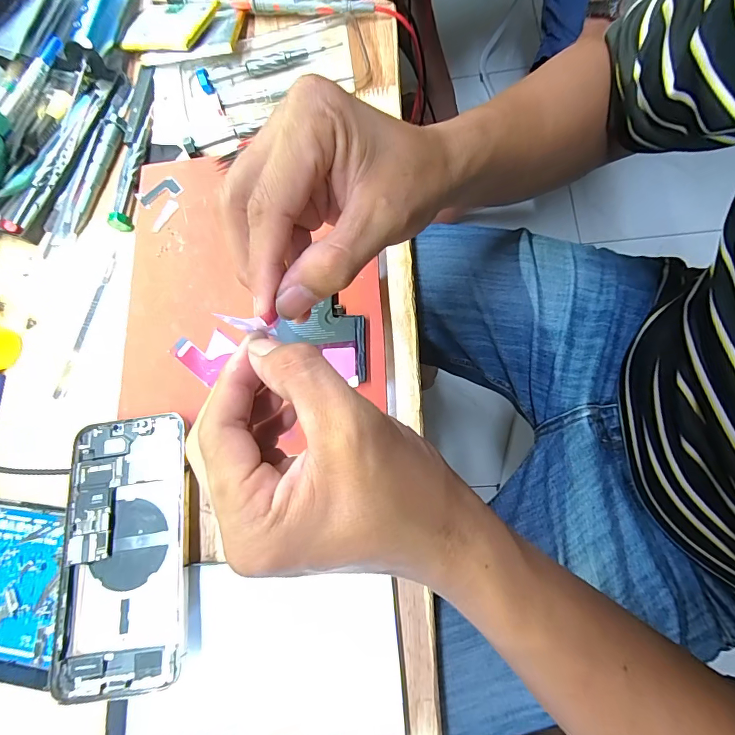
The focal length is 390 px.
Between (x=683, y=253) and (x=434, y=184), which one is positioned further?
(x=683, y=253)

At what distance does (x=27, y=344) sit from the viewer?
311mm

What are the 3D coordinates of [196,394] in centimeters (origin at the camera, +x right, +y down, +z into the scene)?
(-12.1, 1.9, 27.3)

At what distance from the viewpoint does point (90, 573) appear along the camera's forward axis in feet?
0.79

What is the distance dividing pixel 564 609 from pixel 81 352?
13.83 inches

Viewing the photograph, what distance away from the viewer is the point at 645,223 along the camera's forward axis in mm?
1006

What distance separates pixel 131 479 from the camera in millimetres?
253

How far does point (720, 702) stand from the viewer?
7.03 inches

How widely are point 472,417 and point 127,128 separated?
2.885ft

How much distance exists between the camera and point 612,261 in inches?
16.33

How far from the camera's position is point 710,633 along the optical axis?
0.34 metres

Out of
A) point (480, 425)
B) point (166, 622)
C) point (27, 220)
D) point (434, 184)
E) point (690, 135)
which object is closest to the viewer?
point (434, 184)

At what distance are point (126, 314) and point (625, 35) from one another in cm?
41.0

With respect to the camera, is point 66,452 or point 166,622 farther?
point 66,452

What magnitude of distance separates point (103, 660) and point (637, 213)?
1.27 metres

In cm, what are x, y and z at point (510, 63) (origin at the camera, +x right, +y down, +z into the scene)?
(43.9, -93.2, 119.1)

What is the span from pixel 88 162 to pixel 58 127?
5.1 centimetres

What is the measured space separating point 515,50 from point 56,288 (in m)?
1.44

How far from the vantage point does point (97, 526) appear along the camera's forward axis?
24.5 centimetres

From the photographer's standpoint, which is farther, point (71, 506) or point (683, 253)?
point (683, 253)

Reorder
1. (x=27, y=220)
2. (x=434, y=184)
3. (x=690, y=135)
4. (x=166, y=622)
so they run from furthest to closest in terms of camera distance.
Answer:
(x=27, y=220), (x=690, y=135), (x=166, y=622), (x=434, y=184)

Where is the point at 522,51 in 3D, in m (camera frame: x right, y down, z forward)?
(0.471, -0.960, 1.182)

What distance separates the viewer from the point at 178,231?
1.011 ft
